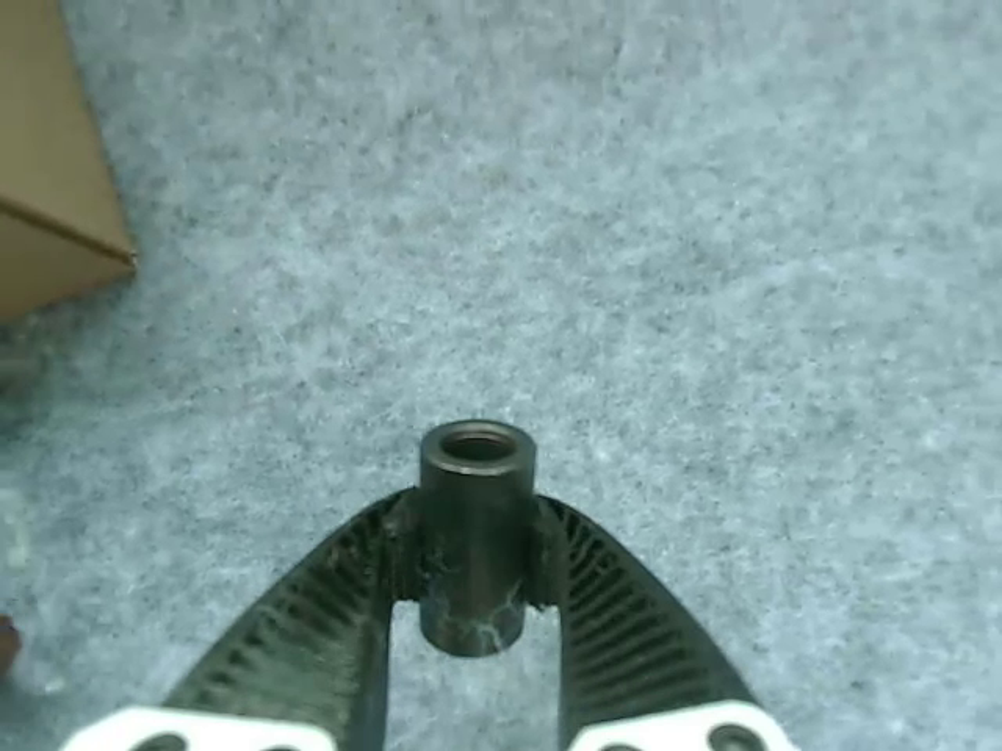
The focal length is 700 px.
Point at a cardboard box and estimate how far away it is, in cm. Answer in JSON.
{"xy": [46, 171], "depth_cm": 15.2}
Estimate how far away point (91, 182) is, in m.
0.170
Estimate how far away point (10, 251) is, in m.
0.149
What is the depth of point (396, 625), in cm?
16.2
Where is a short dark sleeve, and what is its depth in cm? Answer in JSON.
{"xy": [476, 476], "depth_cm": 10.6}
